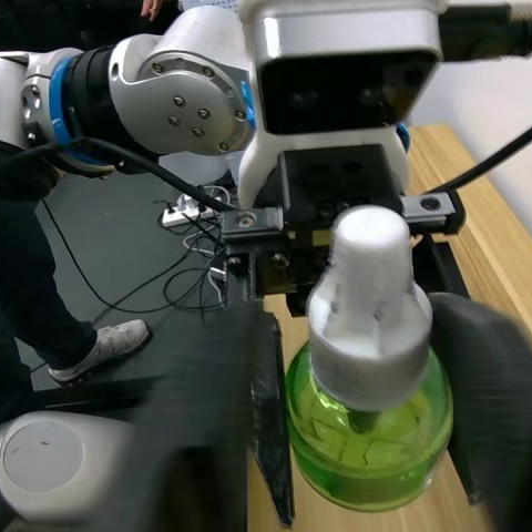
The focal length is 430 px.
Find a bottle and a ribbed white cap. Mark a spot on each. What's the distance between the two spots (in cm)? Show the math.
Bottle: at (369, 398), depth ≈ 8.8 cm
Ribbed white cap: at (369, 313), depth ≈ 8.1 cm
Offset in the image plane ≈ 1.8 cm
Depth offset = 8.8 - 8.1 = 0.7 cm
Total distance = √(offset in the image plane² + depth offset²) = √(1.8² + 0.7²) = 1.9 cm
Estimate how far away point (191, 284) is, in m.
1.26
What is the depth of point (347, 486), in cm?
9.8
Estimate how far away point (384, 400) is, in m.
0.09
